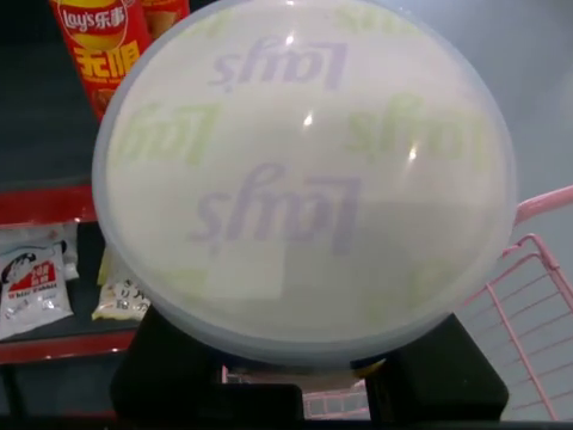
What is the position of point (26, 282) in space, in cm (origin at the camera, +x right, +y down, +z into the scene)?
(-49.9, 13.0, 71.6)

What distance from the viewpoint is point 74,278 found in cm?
75.2

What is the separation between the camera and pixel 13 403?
3.225 feet

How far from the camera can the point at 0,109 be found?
1.485 feet

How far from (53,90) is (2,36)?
0.16m

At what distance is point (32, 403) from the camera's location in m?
0.99

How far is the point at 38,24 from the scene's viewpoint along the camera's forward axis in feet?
1.75

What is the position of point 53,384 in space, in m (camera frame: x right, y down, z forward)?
(-0.633, 0.459, 1.014)

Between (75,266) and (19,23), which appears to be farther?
(75,266)

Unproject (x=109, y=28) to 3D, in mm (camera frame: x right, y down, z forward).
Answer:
(-125, -132, 269)

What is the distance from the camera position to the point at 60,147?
412 mm

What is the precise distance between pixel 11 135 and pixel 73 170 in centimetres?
10.8

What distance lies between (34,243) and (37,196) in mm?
463

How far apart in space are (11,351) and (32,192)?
50.2cm

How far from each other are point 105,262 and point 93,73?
0.56m

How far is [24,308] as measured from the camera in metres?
0.70

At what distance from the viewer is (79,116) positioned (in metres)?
0.45

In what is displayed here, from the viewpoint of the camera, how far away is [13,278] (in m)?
0.71

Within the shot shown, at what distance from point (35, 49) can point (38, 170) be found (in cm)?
26.3
